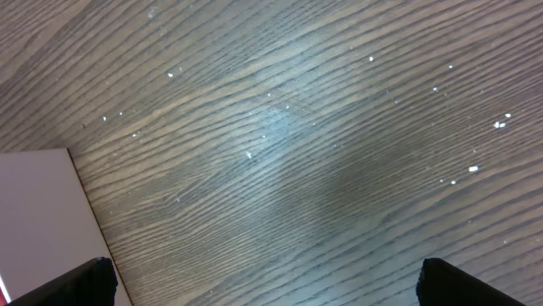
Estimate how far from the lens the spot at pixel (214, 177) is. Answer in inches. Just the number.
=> 11.1
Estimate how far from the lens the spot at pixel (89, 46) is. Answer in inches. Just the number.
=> 11.3
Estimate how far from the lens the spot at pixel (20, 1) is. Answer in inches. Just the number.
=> 11.6
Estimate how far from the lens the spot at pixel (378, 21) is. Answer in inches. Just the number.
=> 10.0
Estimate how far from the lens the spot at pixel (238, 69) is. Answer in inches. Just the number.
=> 10.7
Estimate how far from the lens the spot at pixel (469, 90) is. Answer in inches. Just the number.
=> 9.8
